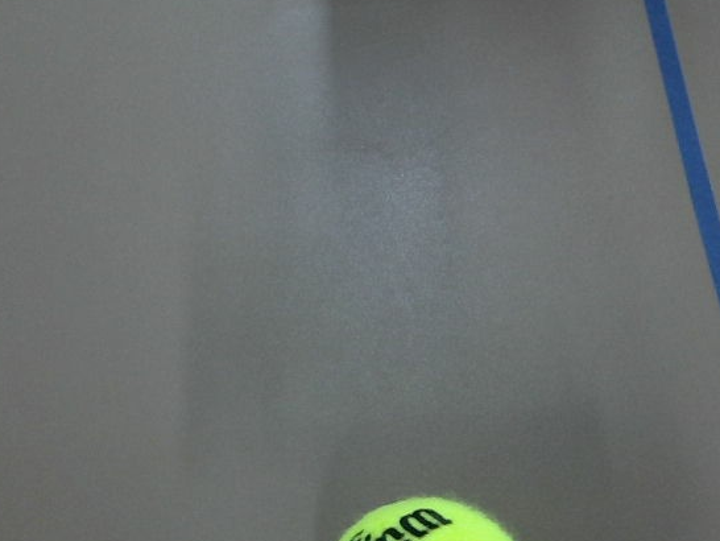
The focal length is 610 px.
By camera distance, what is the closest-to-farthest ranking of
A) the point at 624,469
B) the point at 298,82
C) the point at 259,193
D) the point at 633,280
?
the point at 624,469 < the point at 633,280 < the point at 259,193 < the point at 298,82

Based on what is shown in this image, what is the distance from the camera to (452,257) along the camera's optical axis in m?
0.262

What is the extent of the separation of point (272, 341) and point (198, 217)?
2.71 inches

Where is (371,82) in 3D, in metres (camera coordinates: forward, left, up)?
(0.298, -0.006, 0.092)

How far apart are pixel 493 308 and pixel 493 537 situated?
106mm

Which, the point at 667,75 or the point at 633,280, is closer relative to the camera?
the point at 633,280

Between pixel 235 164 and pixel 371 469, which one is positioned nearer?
pixel 371 469

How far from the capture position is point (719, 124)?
10.89 inches

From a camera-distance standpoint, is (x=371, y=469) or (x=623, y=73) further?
(x=623, y=73)

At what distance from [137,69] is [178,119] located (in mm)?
39

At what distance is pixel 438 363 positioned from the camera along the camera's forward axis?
0.246 meters

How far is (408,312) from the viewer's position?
25.4cm

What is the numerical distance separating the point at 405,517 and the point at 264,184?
0.550 ft

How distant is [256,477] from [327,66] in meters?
0.194

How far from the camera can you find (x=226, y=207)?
0.912ft

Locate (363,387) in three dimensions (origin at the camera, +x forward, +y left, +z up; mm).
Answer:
(244, -1, -47)

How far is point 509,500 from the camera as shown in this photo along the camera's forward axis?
0.225 metres

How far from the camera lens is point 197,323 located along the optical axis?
259mm

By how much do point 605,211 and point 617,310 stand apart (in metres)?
0.046

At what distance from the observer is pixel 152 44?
1.034 ft

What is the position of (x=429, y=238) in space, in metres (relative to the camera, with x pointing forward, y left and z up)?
(0.266, -0.030, 0.014)

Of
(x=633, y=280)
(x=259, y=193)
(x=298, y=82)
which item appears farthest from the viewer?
(x=298, y=82)

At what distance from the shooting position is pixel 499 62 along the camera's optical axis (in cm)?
29.7
